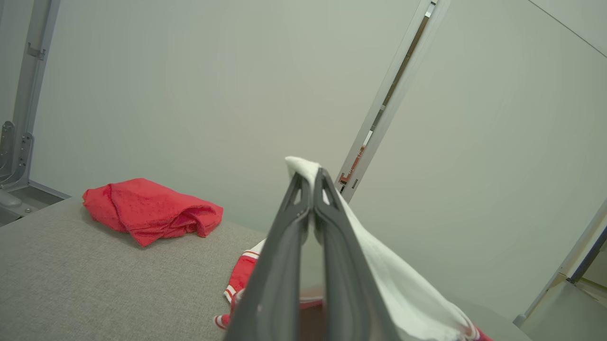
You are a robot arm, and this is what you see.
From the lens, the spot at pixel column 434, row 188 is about 0.79 meters away.
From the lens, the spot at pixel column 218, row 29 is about 0.66 meters away.
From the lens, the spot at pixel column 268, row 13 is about 0.66 meters away.
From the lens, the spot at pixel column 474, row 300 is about 0.91 meters away.
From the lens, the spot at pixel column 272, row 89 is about 0.70 meters away.
